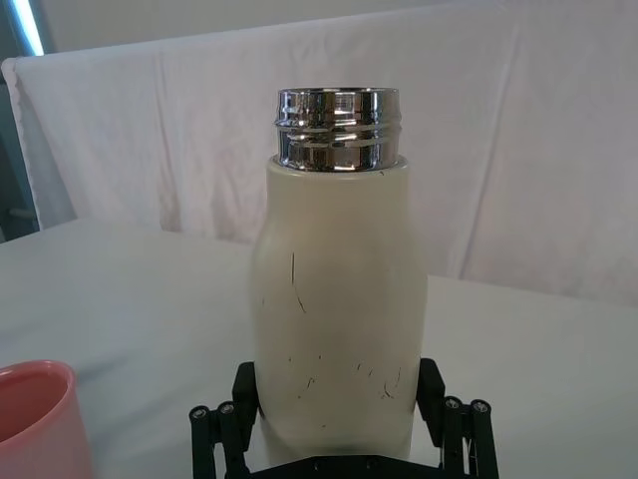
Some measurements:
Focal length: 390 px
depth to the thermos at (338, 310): 11.8 centimetres.
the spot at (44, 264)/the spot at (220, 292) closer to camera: The spot at (220, 292).
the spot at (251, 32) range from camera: 55.9 centimetres.
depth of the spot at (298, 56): 53.3 centimetres.
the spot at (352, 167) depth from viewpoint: 11.1 centimetres.
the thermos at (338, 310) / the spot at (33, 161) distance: 98.7 centimetres.
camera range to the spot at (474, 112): 45.3 centimetres.
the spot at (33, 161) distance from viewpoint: 84.6 centimetres.
